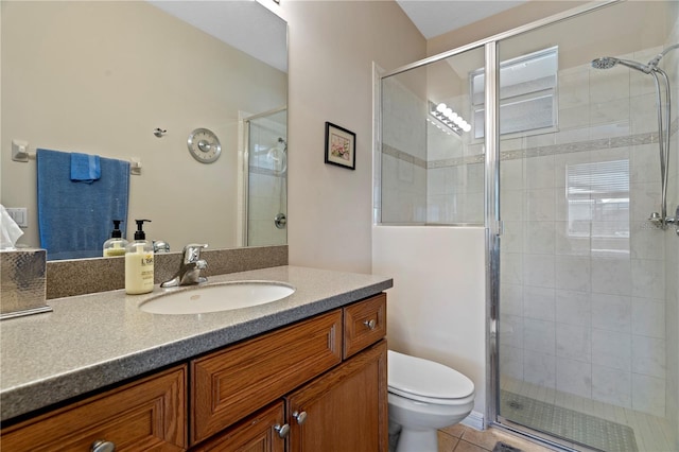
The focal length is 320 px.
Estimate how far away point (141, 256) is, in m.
0.86
